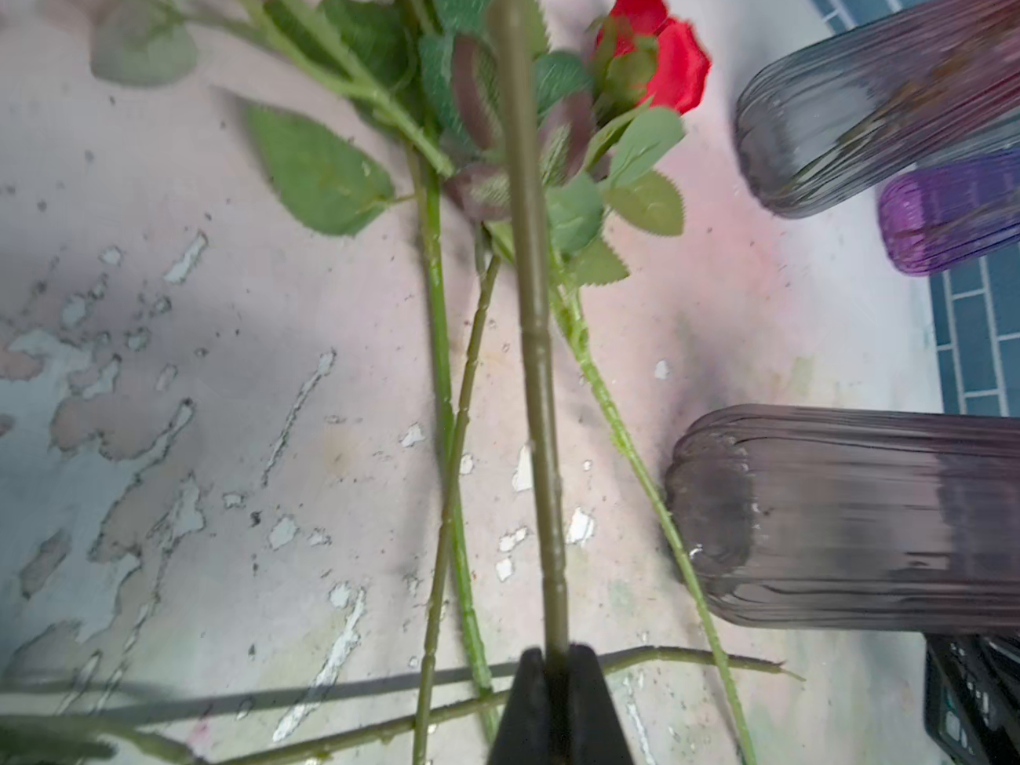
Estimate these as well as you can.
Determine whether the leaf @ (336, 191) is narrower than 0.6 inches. Nope
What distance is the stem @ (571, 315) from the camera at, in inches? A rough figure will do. 9 inches
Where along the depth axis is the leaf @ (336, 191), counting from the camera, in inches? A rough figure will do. 7 inches
